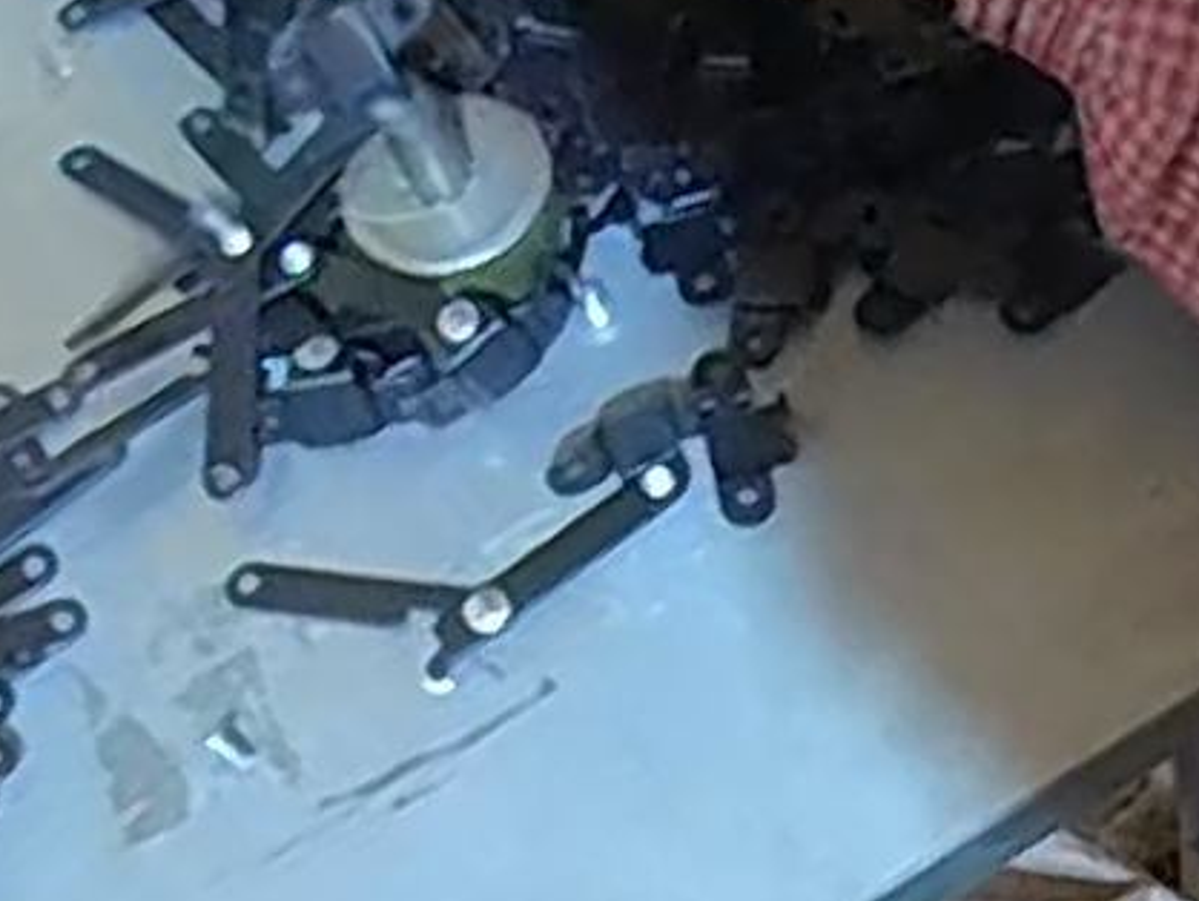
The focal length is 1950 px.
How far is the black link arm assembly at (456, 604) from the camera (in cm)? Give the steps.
Opposite edges: (229, 602), (689, 485)
Real span: about 8.3 cm
Apparent span = sqrt((689 - 229)^2 + (602 - 485)^2) = 475 px
Depth = focal length * real span / apparent span = 1950 * 8.3 / 475 = 34.1 cm
